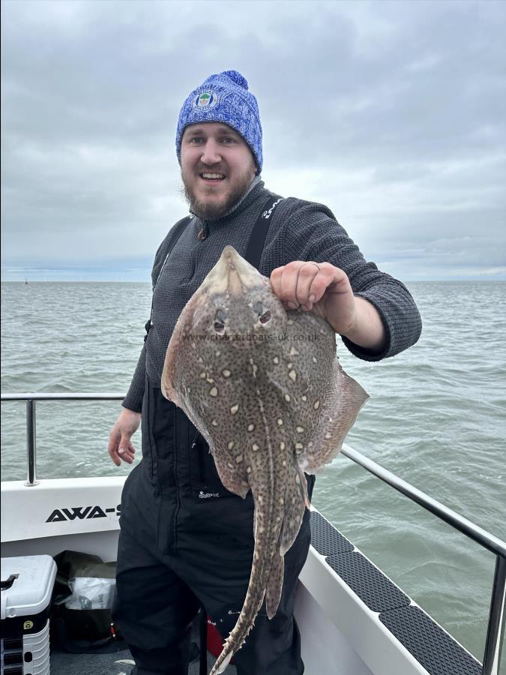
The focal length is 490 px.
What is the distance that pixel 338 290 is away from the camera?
54.4 inches

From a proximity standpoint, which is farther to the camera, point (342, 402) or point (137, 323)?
point (137, 323)

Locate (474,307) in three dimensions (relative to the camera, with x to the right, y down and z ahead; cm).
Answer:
(751, -103, 1658)

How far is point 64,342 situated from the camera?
65.1 ft

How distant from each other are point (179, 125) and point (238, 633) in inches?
79.7

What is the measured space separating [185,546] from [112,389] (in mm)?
10631

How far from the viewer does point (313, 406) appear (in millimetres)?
1489

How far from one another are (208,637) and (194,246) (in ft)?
8.34

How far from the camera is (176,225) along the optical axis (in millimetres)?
2484

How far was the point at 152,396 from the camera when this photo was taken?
79.8 inches

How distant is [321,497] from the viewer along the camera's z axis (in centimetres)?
734

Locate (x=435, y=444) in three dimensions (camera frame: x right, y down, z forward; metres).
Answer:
(3.33, 1.95, 8.91)

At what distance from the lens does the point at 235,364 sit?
1.41 meters

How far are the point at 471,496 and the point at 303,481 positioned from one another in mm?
6993

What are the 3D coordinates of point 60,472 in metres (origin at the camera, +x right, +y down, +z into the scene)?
(-3.16, 2.22, 8.00)

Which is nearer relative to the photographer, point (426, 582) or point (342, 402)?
point (342, 402)

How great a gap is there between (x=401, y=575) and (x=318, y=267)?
19.3 feet

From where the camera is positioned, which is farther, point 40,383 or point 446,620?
point 40,383

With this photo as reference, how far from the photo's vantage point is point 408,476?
8258 mm

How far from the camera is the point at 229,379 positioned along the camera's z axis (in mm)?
1428

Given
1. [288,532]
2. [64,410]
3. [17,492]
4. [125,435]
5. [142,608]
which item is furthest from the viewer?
[64,410]

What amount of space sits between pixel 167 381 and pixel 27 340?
21.7 m

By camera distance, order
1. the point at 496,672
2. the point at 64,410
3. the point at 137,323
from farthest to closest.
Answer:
the point at 137,323
the point at 64,410
the point at 496,672
